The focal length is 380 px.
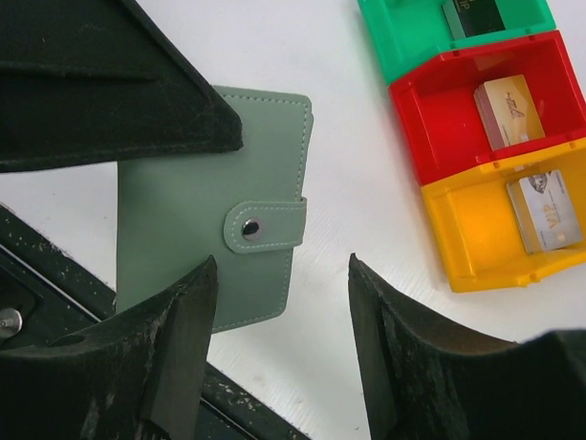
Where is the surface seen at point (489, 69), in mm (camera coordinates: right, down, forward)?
(225, -172, 422)

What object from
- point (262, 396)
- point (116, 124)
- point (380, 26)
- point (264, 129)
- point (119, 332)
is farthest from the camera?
point (380, 26)

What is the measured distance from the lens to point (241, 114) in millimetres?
138

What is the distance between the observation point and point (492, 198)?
0.437m

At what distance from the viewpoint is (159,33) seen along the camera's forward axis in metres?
0.109

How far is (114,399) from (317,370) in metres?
0.359

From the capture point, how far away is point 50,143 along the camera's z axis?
9.7 centimetres

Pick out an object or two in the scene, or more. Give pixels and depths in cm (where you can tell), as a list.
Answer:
- green bin (400,37)
- yellow bin (466,239)
- silver card (546,211): 41.5 cm
- tan-gold card (510,108): 43.1 cm
- red bin (438,133)
- black card (474,11): 45.2 cm

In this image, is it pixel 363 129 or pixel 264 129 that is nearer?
pixel 264 129

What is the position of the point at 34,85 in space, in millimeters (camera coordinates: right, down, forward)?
(-64, -33, 93)

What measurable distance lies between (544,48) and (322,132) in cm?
25.6

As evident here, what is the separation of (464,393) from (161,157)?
114mm

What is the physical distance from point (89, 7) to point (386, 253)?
0.372m

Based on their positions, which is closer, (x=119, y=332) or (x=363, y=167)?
(x=119, y=332)

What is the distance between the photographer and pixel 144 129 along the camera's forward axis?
0.114 metres

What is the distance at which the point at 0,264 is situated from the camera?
386mm

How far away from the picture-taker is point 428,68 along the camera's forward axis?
0.387 m

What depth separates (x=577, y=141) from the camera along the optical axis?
0.374 metres
